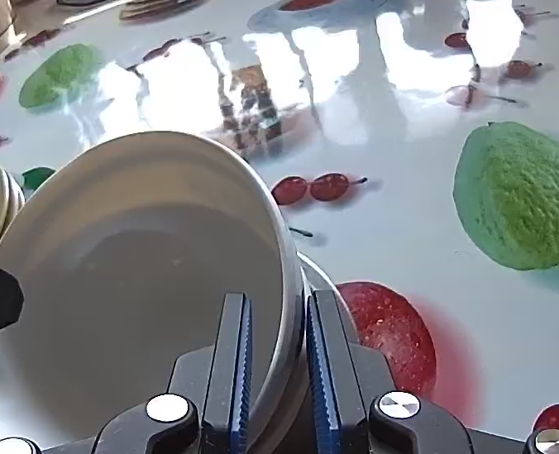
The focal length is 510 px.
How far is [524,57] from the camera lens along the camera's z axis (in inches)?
10.99

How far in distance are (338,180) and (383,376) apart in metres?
0.175

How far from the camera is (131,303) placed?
0.518 feet

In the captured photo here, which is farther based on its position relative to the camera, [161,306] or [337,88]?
[337,88]

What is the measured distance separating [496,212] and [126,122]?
243 mm

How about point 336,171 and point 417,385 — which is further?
point 336,171

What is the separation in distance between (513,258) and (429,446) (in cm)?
15.9

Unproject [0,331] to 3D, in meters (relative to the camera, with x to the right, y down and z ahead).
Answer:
(-0.090, 0.036, 0.146)

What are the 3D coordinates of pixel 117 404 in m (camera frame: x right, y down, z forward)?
(-0.053, 0.059, 0.155)

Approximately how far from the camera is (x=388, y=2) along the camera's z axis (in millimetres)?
352

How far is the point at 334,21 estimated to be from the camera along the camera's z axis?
1.152 ft

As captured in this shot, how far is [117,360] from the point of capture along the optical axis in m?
0.157

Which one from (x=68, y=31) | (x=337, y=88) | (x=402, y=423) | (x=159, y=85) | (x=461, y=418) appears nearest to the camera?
(x=402, y=423)

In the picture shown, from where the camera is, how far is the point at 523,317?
0.189 meters

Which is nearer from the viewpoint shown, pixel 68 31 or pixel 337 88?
pixel 337 88

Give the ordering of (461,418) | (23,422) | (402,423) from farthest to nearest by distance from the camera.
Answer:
1. (461,418)
2. (23,422)
3. (402,423)

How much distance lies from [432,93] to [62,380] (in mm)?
242

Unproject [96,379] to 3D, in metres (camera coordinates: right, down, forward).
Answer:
(-0.059, 0.051, 0.155)

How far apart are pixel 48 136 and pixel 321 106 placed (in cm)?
20.4

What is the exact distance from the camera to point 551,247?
20.3 cm

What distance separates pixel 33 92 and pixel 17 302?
321mm

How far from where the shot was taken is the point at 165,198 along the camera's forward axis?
0.155 m

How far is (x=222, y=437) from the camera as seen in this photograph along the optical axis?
7.6 centimetres
